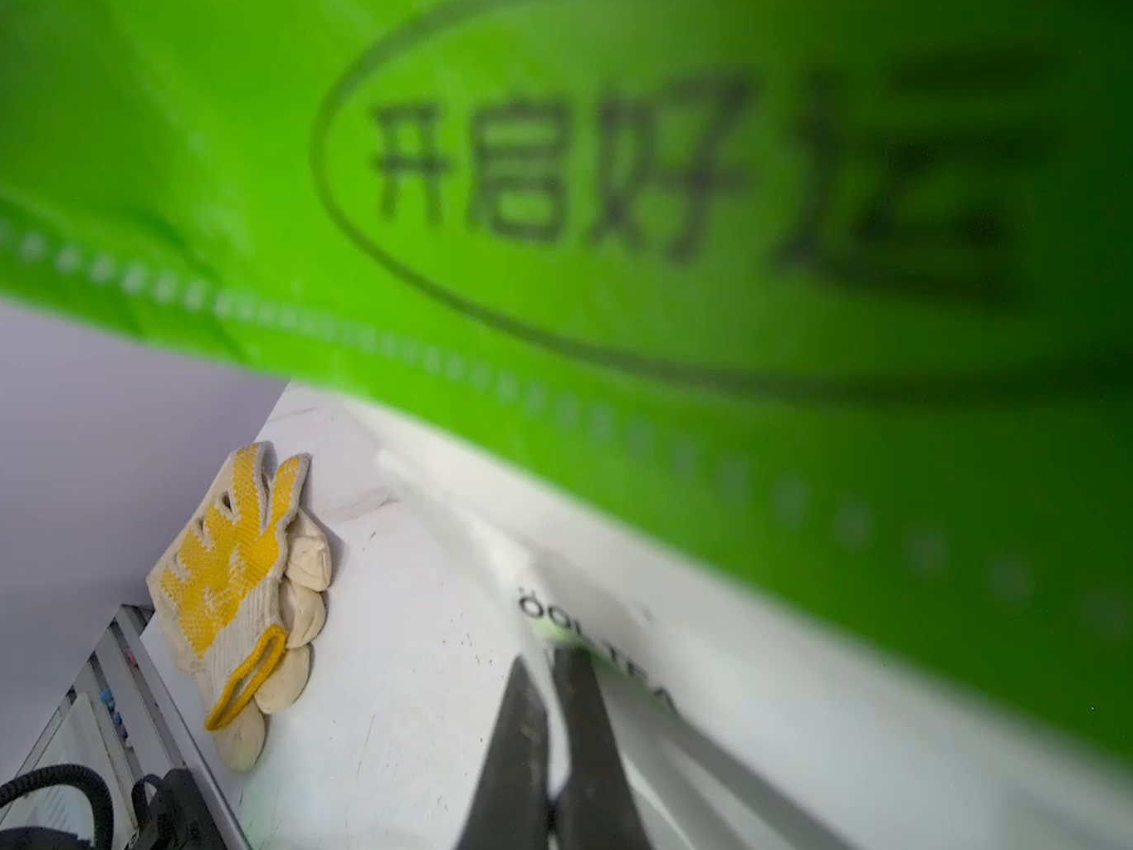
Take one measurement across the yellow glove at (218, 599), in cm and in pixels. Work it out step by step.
True size ~ 18.6 cm
Edges: (206, 700), (236, 451)
Apparent size = sqrt((236 - 206)**2 + (700 - 451)**2) = 251 px
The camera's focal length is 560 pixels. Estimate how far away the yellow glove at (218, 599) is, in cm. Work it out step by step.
Depth = focal length * true size / apparent size = 560 * 18.6 / 251 = 41.5 cm
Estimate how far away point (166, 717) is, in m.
0.415
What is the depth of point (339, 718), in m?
0.327
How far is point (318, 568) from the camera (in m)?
0.382
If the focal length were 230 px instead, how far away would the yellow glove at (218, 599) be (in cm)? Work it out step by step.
Depth = focal length * true size / apparent size = 230 * 18.6 / 251 = 17.0 cm
